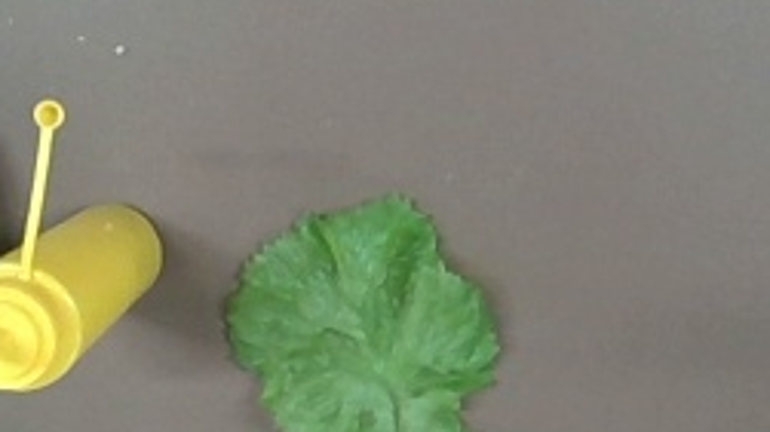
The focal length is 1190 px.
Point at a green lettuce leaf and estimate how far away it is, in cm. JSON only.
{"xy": [369, 344], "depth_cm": 55.1}
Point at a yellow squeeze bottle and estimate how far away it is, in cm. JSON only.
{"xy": [35, 310], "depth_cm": 40.7}
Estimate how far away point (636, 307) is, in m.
0.556
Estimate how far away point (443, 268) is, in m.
0.547
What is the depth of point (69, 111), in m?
0.545
